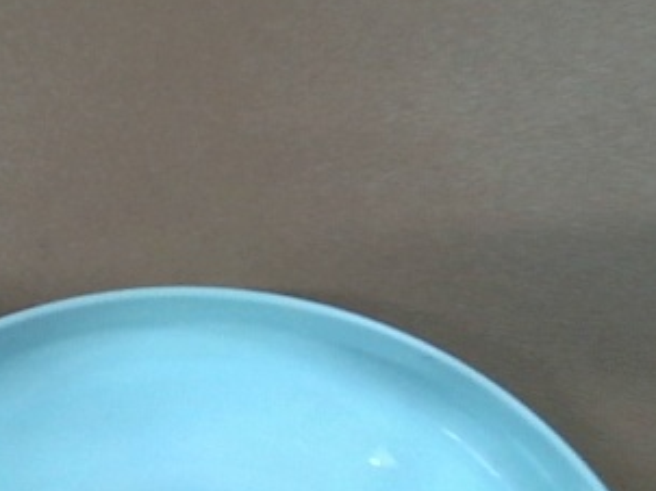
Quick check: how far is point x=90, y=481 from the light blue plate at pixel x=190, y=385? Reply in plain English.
The Euclidean distance from point x=90, y=481 to the light blue plate at pixel x=190, y=385 measures 1.1 in.
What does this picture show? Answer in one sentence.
It shows a close view of part of a light blue round plate or dish on a plain brownish-grey surface.
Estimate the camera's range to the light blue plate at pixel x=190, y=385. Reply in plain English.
The distance from the camera to the light blue plate at pixel x=190, y=385 is 6.1 in.
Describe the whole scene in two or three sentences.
Part of a light blue, round plate or shallow dish with a raised rim fills the lower part of the view, cut off by the edges of the picture. It rests on a plain brownish-grey surface. A few bright reflections show on its glossy inside.
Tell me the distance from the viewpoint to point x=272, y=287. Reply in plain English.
Point x=272, y=287 sits 6.4 in from the camera.
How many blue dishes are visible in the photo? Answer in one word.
One
